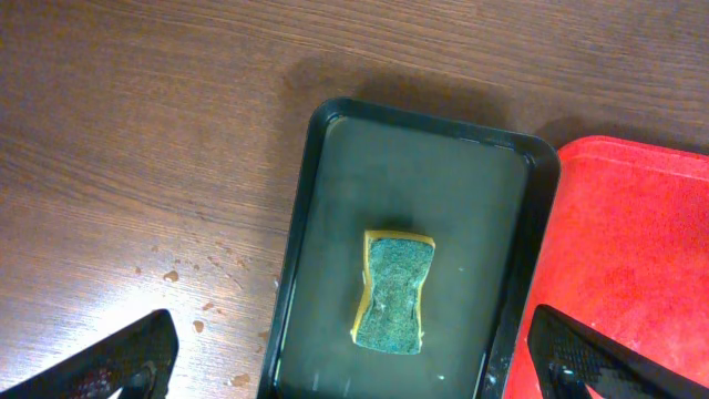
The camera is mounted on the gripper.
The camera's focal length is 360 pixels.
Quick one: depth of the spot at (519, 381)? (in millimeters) 311 millimeters.
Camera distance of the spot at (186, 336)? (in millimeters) 326 millimeters.
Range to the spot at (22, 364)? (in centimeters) 33.4 centimeters.
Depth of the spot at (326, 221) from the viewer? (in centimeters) 31.0 centimeters.
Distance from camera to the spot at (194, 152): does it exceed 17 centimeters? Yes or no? Yes.
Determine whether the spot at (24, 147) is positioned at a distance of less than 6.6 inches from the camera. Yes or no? No.
